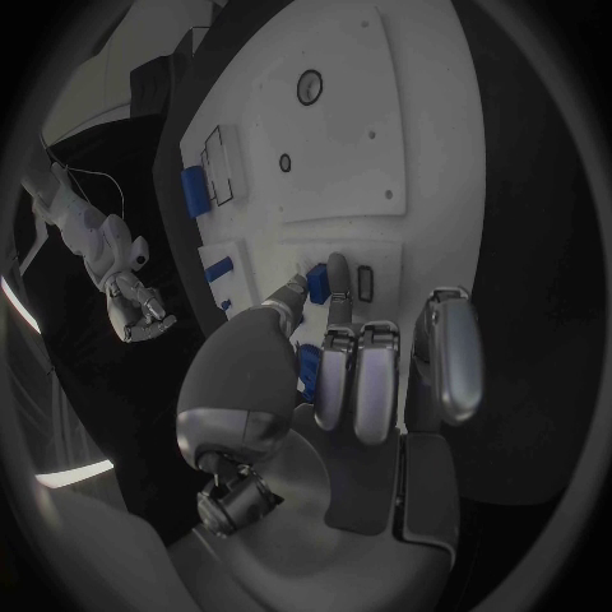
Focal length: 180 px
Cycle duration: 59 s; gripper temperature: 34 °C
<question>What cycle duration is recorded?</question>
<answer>The recorded cycle duration is 59 seconds.</answer>
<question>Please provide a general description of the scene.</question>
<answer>A grey robotic hand with metallic fingertips reaches over a white work surface that holds pale panels and several blue objects. One of the blue objects is positioned between the thumb and a finger. Another robotic arm and hand are visible against a dark background.</answer>
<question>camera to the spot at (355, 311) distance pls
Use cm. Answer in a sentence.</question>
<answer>The distance between the camera and the spot at (355, 311) comes out to 14.3 cm.</answer>
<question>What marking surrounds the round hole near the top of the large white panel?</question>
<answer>A dark circular outline</answer>
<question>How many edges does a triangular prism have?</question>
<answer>A triangular prism has nine edges.</answer>
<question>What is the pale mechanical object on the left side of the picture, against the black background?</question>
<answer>A robotic arm with a hand</answer>
